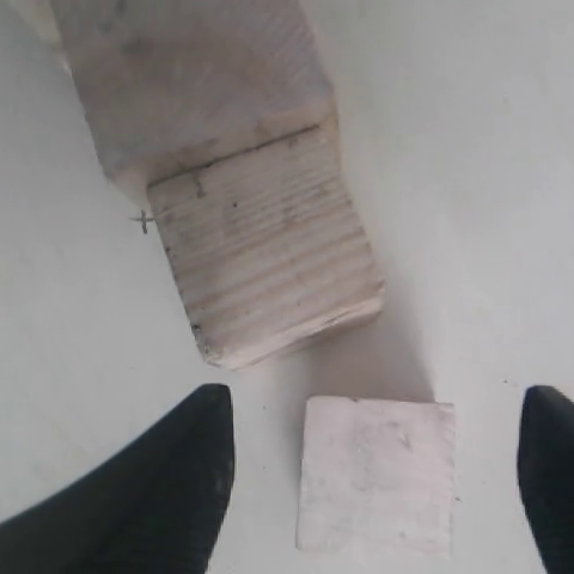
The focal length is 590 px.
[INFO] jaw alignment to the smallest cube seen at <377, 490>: 0.1 inches to the right, 1.3 inches down
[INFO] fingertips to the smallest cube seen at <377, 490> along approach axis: 0.7 inches
